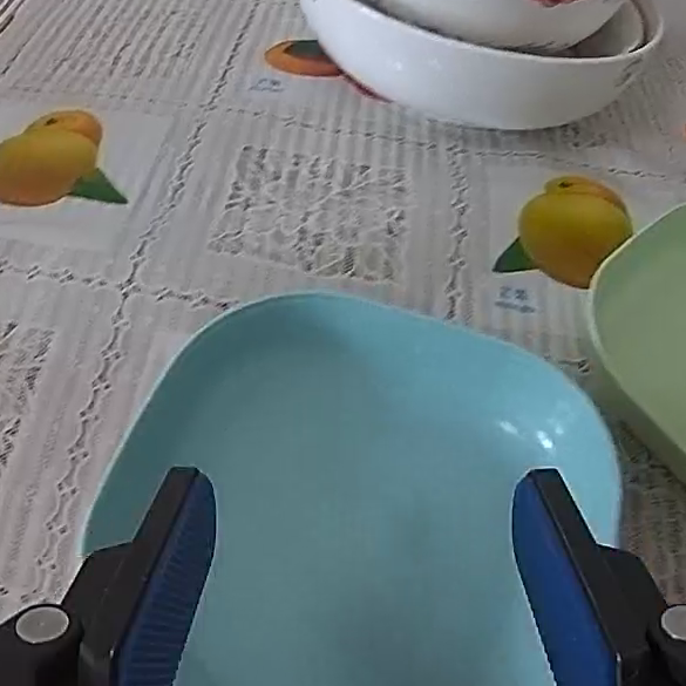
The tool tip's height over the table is 95 millimeters.
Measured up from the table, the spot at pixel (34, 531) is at 0 millimeters.
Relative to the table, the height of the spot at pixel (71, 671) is 136 millimeters.
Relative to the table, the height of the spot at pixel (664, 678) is 143 millimeters.
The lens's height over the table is 218 millimeters.
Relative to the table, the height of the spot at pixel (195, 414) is 16 millimeters.
